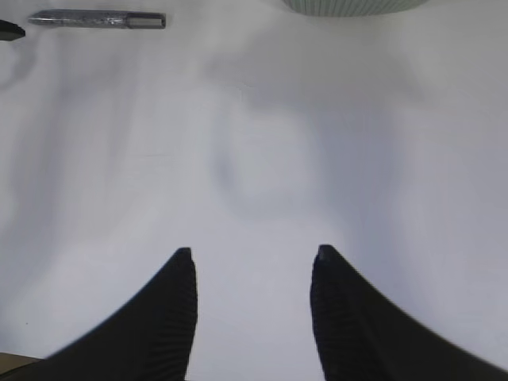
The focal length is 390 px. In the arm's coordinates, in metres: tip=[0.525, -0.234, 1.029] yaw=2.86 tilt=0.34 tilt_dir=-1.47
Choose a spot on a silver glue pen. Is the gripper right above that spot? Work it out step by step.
Silver glue pen: pixel (50, 17)
Spot straight below the gripper: (280, 174)
Offset right in the image ≈ -0.213 m
Offset up in the image ≈ 0.142 m
Image right, in the arm's axes = (cos(yaw), sin(yaw)) = (cos(2.86), sin(2.86)) = (-0.961, 0.278)
Image up, in the arm's axes = (-sin(yaw), cos(yaw)) = (-0.278, -0.961)
Move = offset right * image right + offset up * image up = -0.213 * (-0.961, 0.278) + 0.142 * (-0.278, -0.961) = (0.165, -0.196) m
Target = tip + move = (0.525, -0.234) + (0.165, -0.196) = (0.690, -0.430) m
Distance to move = sqrt(0.165^2 + (-0.196)^2) = 0.256 m
Lined up (within 0.02 m)? 0.256 >= 0.02, so no
